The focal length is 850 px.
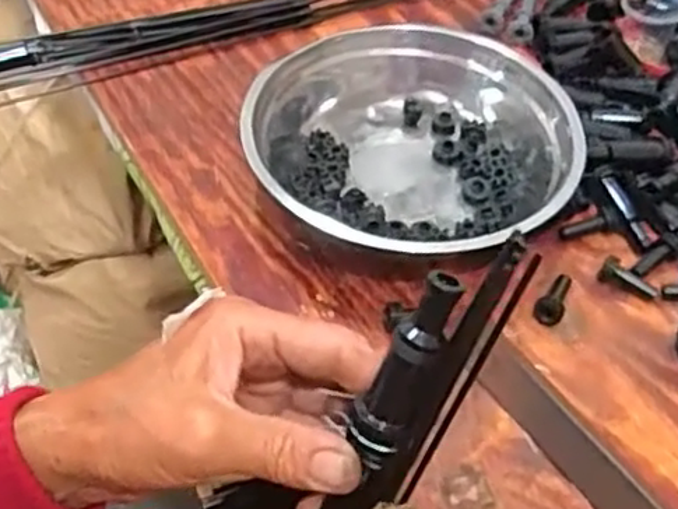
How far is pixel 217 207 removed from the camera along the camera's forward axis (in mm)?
588

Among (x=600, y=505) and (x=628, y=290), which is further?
(x=628, y=290)

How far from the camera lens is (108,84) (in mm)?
677

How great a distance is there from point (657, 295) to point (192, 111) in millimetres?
363

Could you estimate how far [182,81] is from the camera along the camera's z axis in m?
0.680

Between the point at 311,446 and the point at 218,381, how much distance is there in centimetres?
4.3

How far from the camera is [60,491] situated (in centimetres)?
33.1

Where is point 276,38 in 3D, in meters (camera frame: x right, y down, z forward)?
(-0.053, -0.182, 0.714)

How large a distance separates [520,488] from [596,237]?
0.199m

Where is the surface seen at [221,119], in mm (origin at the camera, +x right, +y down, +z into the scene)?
(-91, -104, 654)

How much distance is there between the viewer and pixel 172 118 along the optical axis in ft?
2.146

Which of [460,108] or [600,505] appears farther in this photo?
[460,108]

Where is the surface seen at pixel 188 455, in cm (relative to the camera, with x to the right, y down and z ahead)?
(-5.3, 7.1, 29.8)

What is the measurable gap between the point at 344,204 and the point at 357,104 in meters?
0.111

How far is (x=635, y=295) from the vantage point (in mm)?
562

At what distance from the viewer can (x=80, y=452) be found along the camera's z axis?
1.026 feet

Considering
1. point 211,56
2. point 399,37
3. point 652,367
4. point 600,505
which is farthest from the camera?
point 211,56

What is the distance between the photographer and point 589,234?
0.592 metres

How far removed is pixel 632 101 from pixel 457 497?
347 mm

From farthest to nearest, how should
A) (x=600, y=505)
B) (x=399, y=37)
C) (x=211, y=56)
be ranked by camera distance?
(x=211, y=56), (x=399, y=37), (x=600, y=505)

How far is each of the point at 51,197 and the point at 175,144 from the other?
17.58 inches

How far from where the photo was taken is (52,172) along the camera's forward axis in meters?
1.007

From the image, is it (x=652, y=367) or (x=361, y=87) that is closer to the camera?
(x=652, y=367)
